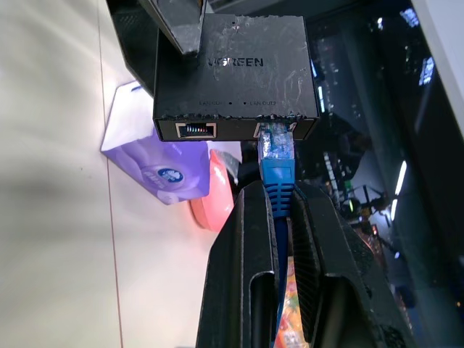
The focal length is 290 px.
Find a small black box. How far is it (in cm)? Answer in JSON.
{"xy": [249, 77], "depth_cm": 11.0}
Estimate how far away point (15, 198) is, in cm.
19.1
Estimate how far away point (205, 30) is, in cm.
11.5
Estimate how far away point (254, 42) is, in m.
0.115
